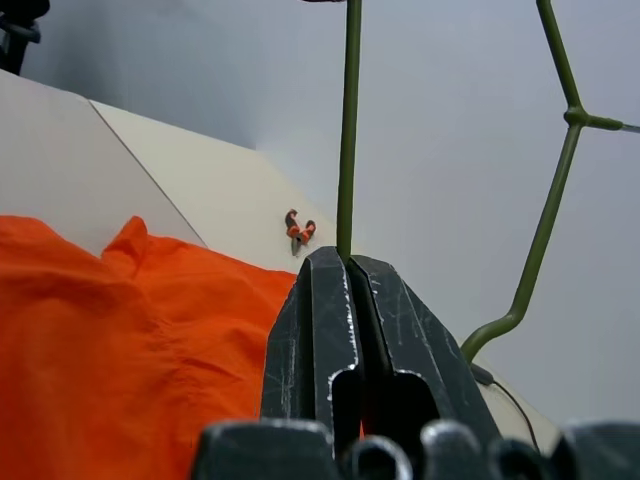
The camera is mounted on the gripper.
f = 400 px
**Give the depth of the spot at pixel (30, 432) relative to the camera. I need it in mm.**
184mm.

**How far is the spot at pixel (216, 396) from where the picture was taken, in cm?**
23.9cm.

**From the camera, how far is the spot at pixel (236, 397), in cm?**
24.5cm.

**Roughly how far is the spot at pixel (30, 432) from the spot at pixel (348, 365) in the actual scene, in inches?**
8.0in.

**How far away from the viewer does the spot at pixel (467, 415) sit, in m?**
0.056m.

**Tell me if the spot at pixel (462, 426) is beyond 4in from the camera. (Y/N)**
N.

